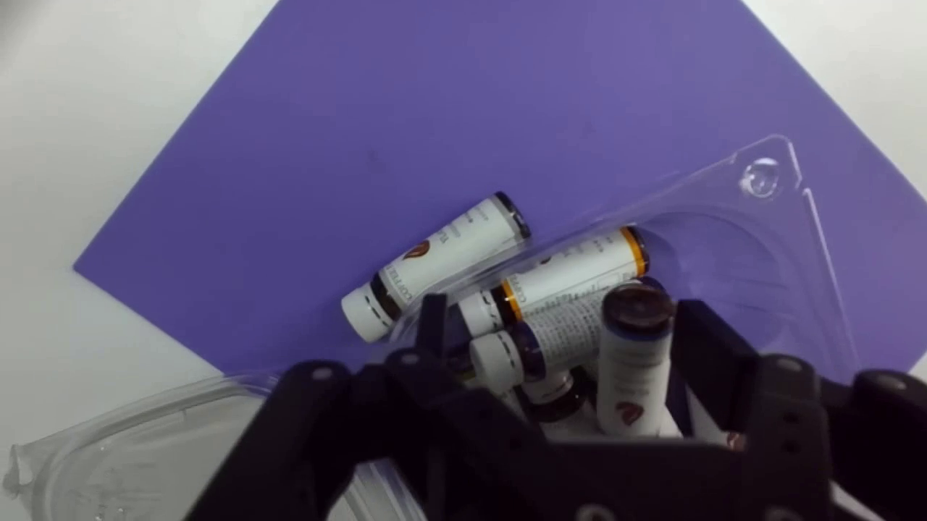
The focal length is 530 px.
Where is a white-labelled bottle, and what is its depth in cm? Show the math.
Location: (487, 232)
Edges: (351, 324), (519, 212)
Size in the image = sqrt((519 - 351)**2 + (324 - 212)**2) = 202 px
Actual size ~ 7.8 cm
Depth = focal length * actual size / size in the image = 530 * 7.8 / 202 = 20.5 cm
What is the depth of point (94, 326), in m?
0.217
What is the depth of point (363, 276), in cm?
22.5
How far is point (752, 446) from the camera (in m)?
0.087
